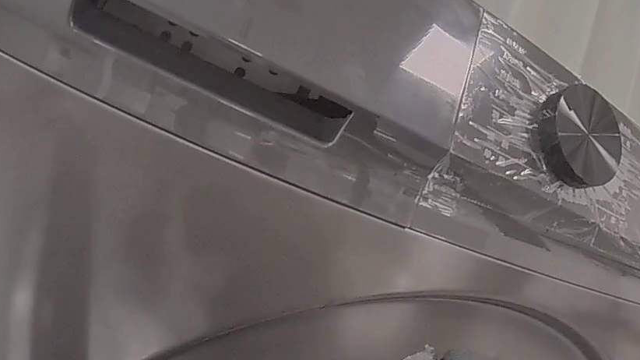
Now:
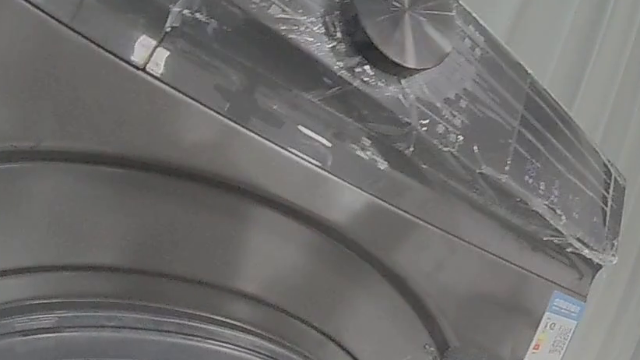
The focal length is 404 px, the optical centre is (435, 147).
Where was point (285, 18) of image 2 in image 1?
[508, 165]
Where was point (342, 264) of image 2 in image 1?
[542, 336]
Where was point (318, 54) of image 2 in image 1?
[534, 187]
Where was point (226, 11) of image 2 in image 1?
[468, 170]
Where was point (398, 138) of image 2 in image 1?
[584, 234]
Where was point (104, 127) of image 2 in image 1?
[379, 277]
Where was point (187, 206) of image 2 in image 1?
[436, 319]
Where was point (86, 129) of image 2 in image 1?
[365, 282]
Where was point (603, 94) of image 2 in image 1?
out of view
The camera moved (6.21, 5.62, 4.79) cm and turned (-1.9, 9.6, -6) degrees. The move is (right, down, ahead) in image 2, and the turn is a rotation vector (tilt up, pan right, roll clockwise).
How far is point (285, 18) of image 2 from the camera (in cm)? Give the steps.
Same point in image 1: (508, 165)
Lens distortion: too large to triangulate
Estimated depth ≈ 15.4 cm
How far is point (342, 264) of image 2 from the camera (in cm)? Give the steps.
Same point in image 1: (542, 336)
Lens distortion: too large to triangulate
Estimated depth ≈ 20.1 cm
